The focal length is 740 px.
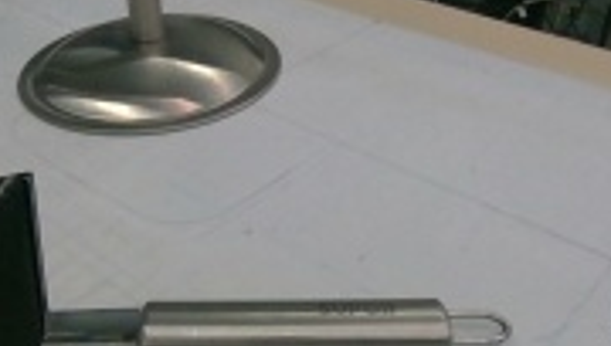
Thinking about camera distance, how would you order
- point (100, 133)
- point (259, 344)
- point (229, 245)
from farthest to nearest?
1. point (100, 133)
2. point (229, 245)
3. point (259, 344)

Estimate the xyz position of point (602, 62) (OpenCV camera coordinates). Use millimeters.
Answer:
(164, -61, 421)

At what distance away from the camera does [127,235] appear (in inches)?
11.58

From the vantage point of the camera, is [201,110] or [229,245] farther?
[201,110]

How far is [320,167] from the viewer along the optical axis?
1.096 feet

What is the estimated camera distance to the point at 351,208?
0.31 metres

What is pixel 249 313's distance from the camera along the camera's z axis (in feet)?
0.78

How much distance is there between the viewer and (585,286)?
271 millimetres

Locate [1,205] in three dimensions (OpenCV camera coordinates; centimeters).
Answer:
(-3.6, 0.4, 8.5)

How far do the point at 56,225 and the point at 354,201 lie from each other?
0.410 feet

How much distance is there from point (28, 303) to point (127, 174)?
0.807 feet

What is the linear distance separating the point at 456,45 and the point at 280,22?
0.11 meters

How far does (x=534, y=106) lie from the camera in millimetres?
379

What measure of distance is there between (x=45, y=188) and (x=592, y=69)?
29.3 cm

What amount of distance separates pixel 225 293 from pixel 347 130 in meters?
0.12

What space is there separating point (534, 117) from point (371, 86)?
0.276 feet

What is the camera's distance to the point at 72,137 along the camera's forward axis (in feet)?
1.17

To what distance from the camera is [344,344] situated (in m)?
0.24

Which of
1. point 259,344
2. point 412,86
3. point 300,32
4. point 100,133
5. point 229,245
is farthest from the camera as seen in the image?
point 300,32

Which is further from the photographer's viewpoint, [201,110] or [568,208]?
[201,110]

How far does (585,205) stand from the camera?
12.26 inches

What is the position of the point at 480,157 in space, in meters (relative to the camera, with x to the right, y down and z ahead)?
(0.078, -0.007, 0.340)

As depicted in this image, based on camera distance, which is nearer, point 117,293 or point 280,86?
point 117,293
